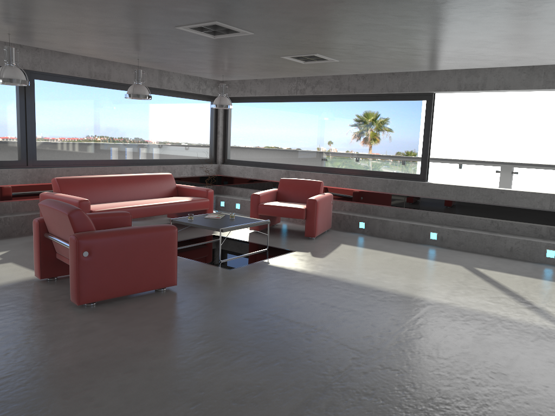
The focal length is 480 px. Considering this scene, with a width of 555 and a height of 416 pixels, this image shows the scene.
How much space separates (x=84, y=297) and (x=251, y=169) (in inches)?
250

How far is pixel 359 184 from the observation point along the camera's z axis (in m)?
8.84

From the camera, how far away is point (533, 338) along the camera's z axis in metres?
4.08

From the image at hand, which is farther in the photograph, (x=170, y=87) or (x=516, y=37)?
(x=170, y=87)

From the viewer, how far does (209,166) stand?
1061 centimetres

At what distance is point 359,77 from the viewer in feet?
28.4

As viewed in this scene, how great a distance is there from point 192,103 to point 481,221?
614cm

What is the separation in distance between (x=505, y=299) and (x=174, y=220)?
4.17m

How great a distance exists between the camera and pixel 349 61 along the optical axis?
6.36m

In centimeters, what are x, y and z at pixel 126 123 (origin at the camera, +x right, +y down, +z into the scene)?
(-281, -156, 892)

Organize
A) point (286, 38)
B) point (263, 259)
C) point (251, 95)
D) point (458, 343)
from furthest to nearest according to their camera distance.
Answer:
1. point (251, 95)
2. point (263, 259)
3. point (286, 38)
4. point (458, 343)

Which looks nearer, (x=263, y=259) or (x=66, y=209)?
(x=66, y=209)

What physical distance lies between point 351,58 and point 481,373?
13.7ft

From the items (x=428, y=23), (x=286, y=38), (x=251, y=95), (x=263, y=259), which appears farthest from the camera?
(x=251, y=95)

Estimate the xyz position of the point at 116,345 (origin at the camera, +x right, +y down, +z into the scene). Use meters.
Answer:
(-1.21, 1.03, 3.60)

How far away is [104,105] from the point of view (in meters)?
8.52

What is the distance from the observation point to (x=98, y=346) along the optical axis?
356cm

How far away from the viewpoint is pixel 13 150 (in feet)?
24.1

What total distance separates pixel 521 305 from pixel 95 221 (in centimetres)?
459

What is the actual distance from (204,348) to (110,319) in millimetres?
998

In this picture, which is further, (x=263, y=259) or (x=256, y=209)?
(x=256, y=209)

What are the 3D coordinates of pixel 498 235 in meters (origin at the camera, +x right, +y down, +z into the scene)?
(3.31, 0.41, 7.19)

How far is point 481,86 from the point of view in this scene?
7456mm
